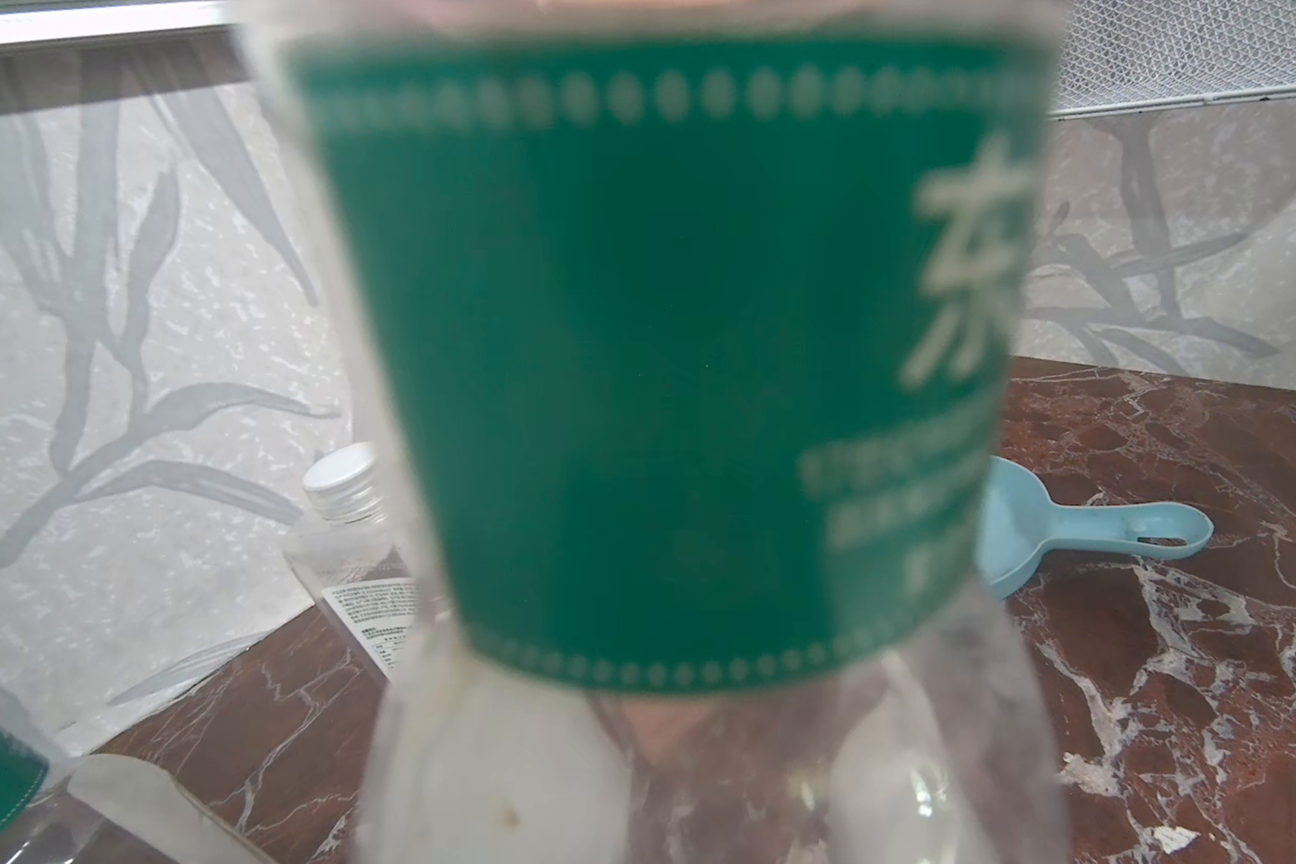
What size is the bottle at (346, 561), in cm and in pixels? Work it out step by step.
Physical size ≈ 12.3 cm
Opposite edges: (317, 461), (379, 668)
Size in pixels = √((379 - 317)² + (668 - 461)²) = 216 px
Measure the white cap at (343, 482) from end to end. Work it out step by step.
Physical size ≈ 3.6 cm
Opposite edges: (331, 453), (358, 518)
Size in pixels = √((358 - 331)² + (518 - 453)²) = 70 px
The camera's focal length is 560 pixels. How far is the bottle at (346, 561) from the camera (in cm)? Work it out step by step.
Distance = focal length × physical size / size in pixels = 560 × 12.3 / 216 = 31.9 cm
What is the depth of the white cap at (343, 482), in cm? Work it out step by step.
Distance = focal length × physical size / size in pixels = 560 × 3.6 / 70 = 28.8 cm
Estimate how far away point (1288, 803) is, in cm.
23.6
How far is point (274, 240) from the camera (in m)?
0.441
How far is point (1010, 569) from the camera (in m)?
0.353
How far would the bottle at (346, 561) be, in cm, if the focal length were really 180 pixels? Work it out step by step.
Distance = focal length × physical size / size in pixels = 180 × 12.3 / 216 = 10.2 cm
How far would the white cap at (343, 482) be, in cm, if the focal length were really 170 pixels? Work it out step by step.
Distance = focal length × physical size / size in pixels = 170 × 3.6 / 70 = 8.7 cm
